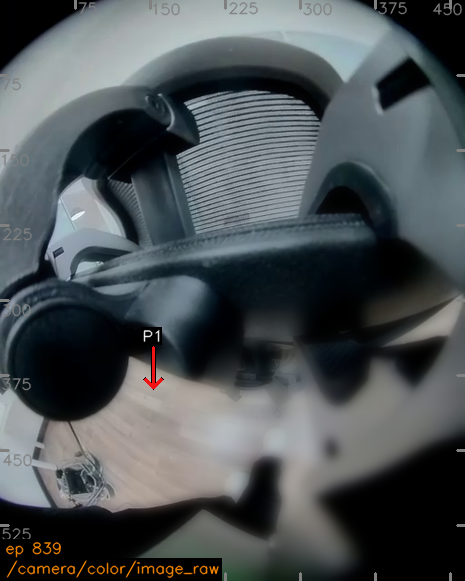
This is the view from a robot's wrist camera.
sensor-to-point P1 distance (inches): 34.4
